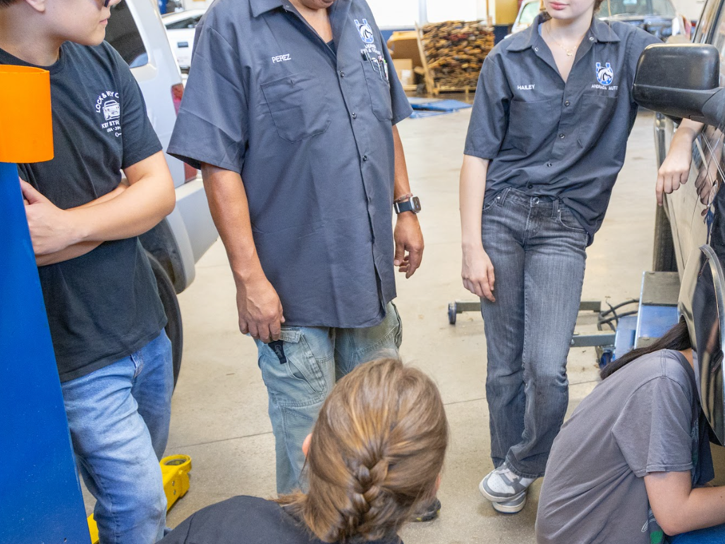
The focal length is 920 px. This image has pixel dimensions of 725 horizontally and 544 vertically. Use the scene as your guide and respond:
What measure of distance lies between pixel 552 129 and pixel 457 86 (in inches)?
446

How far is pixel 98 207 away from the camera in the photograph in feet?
6.64

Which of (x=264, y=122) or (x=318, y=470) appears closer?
(x=318, y=470)

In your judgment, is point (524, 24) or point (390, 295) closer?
point (390, 295)

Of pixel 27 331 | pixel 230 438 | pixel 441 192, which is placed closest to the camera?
pixel 27 331

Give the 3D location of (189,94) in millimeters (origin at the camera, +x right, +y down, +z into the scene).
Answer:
(-437, -450, 2469)

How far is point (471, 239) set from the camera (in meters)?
2.98

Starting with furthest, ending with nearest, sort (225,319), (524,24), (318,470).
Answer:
(524,24) → (225,319) → (318,470)

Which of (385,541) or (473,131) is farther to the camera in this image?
(473,131)

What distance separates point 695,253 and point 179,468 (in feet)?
6.38

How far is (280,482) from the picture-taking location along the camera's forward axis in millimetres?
2776

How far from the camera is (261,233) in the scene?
2612mm

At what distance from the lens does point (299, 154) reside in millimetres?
2525

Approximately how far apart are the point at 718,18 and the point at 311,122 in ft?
5.72

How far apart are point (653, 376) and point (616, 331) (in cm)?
229

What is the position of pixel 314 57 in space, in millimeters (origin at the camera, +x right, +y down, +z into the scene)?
(-122, -564, 2528)

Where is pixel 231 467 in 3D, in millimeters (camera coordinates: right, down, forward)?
(-511, 770, 3665)

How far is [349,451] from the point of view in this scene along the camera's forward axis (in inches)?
52.2

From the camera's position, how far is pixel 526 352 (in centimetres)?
297

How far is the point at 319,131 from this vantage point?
252cm

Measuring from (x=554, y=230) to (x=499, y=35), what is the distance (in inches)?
454

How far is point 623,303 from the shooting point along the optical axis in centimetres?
467

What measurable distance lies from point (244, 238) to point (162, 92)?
184 cm
